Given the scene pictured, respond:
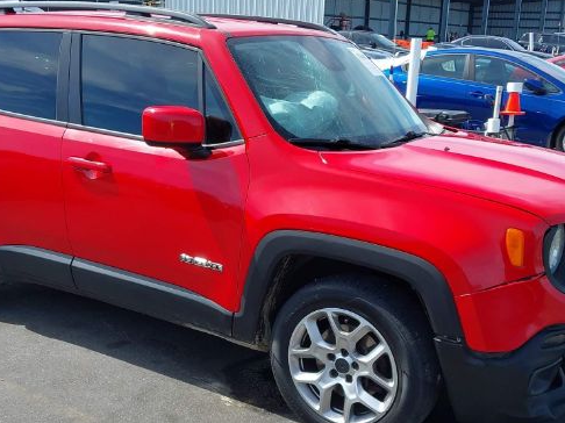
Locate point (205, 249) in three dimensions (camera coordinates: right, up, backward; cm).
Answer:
(-36, -18, -352)

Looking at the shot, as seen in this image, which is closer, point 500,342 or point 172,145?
point 500,342

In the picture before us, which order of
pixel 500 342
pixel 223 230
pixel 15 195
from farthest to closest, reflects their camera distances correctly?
1. pixel 15 195
2. pixel 223 230
3. pixel 500 342

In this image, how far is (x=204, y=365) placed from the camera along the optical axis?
408 cm

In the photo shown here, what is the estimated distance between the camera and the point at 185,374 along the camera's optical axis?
395 cm

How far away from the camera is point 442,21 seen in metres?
33.5

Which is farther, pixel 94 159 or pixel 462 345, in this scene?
pixel 94 159

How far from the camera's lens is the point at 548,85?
1077 cm

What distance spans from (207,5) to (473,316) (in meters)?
29.9

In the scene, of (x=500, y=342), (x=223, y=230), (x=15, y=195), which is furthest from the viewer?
(x=15, y=195)

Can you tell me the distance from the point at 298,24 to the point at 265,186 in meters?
1.50

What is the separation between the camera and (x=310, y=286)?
329cm

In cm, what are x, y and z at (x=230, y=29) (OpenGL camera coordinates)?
(-25, 89, -374)

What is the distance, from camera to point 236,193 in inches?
134

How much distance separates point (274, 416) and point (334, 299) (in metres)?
0.76

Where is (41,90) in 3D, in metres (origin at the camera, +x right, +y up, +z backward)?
(-1.32, 0.66, -4.13)

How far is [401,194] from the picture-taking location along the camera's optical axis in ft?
10.0

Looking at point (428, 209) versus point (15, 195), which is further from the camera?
point (15, 195)

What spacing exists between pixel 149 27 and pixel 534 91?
318 inches

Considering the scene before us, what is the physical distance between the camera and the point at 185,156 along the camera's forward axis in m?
3.54

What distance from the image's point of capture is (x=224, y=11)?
30618 mm

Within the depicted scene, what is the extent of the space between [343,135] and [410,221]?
79cm

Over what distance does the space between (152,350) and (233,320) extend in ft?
3.07
